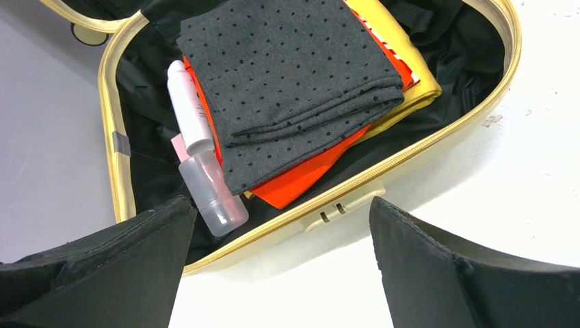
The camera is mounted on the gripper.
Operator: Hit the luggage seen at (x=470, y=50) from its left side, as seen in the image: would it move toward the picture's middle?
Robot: no
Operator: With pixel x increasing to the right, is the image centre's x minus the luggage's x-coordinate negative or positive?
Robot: negative
